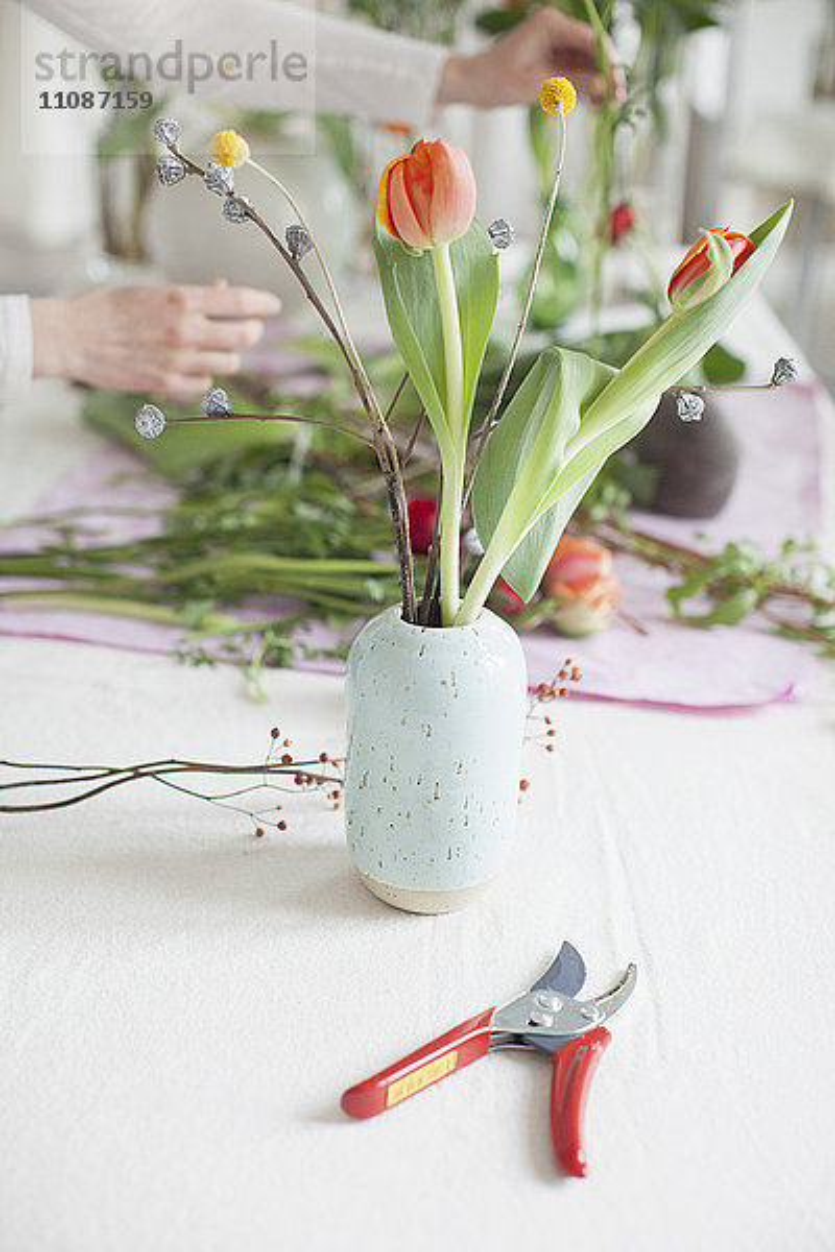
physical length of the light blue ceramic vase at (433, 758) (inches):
5.2
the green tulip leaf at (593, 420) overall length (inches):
9.4
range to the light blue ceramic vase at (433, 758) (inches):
36.0
